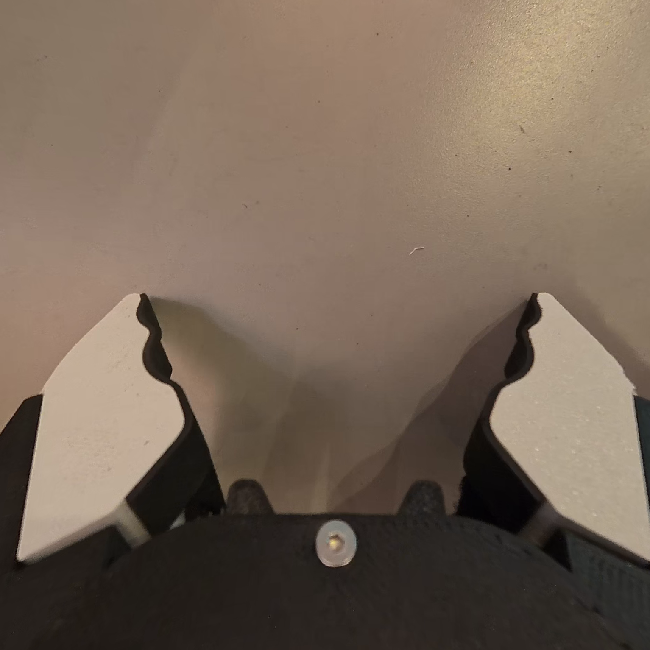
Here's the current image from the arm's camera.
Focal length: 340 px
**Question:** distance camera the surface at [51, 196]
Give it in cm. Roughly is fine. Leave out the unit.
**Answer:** 14

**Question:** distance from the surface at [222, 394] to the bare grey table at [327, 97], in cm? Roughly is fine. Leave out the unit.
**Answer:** 13

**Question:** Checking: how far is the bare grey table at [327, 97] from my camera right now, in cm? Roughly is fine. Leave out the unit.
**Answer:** 13

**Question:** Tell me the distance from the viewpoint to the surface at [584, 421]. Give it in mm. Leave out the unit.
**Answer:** 70

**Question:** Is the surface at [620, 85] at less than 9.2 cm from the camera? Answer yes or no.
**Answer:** no

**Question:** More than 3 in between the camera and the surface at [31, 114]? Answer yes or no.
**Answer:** yes

